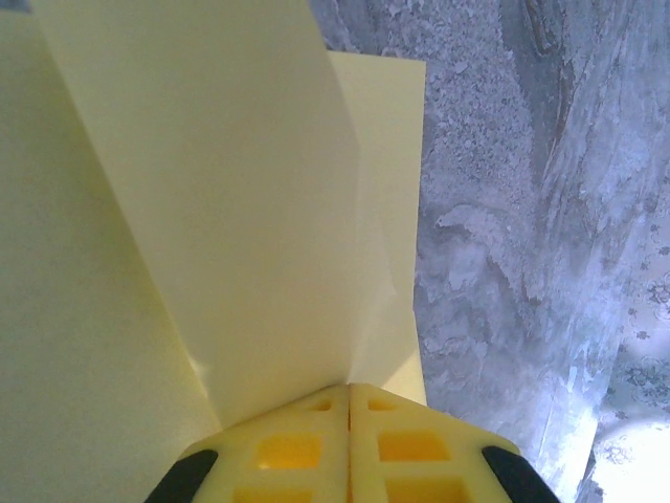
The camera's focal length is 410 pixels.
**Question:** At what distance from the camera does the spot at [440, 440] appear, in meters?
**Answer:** It's roughly 0.068 meters from the lens.

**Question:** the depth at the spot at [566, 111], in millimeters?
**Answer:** Roughly 169 millimeters.

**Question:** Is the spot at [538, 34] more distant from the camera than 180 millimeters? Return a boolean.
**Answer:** false

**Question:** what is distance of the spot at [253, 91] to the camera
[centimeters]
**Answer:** Depth: 6.2 centimeters.

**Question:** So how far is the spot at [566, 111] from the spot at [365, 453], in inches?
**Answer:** The distance is about 6.5 inches.

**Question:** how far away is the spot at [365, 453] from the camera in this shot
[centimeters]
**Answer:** About 6.2 centimeters from the camera.

